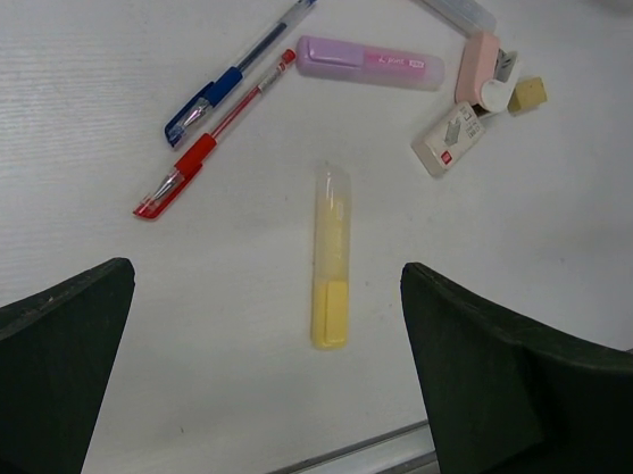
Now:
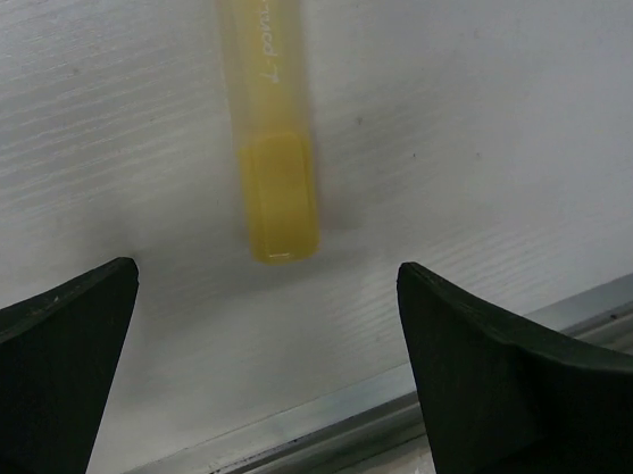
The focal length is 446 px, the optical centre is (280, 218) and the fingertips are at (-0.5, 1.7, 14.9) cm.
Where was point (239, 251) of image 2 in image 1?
[305, 342]
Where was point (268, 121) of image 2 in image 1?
[334, 275]
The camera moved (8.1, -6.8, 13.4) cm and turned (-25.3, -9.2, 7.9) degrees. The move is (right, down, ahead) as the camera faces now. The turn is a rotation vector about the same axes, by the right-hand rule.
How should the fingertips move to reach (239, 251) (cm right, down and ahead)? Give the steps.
Match in image 1: (305, 342)
Lens distortion: small
Without the rotation = (305, 342) rotated by (25.3, 9.2, -7.9) degrees = (381, 132)
Shift in x = 381 − 239 = 142 px
Pixels from centre = 381 − 280 = 101 px
Depth = (focal length × move right − pixels from centre × move ahead) ÷ shift = (446 × 8.1 − 101 × 13.4) ÷ 142 = (3612.6 − 1353.4) ÷ 142 = 2259.2 ÷ 142 = 15.9 cm
Right of the camera = (x − centre x) × depth ÷ focal length = (239 − 280) × 15.9 ÷ 446 = -1.5 cm
Down from the camera = (y − centre y) × depth ÷ focal length = (251 − 218) × 15.9 ÷ 446 = 1.2 cm
Offset = (right, down, depth) − fingertips = (-1.5, 1.2, 15.9) − (-0.5, 1.7, 14.9) = (-1.0, -0.5, 1.0) cm
Would closing now pinch that exact spot? maybe
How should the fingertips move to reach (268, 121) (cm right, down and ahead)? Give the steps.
Match in image 1: (334, 275)
Lens distortion: small
Without the rotation = (334, 275) rotated by (25.3, 9.2, -7.9) degrees = (408, 57)
Shift in x = 408 − 268 = 140 px
Pixels from centre = 408 − 280 = 128 px
Depth = (focal length × move right − pixels from centre × move ahead) ÷ shift = (446 × 8.1 − 128 × 13.4) ÷ 140 = (3612.6 − 1715.2) ÷ 140 = 1897.4 ÷ 140 = 13.6 cm
Right of the camera = (x − centre x) × depth ÷ focal length = (268 − 280) × 13.6 ÷ 446 = -0.4 cm
Down from the camera = (y − centre y) × depth ÷ focal length = (121 − 218) × 13.6 ÷ 446 = -3.0 cm
Offset = (right, down, depth) − fingertips = (-0.4, -3.0, 13.6) − (-0.5, 1.7, 14.9) = (0.1, -4.7, -1.3) cm
Would closing now pinch that exact spot? no
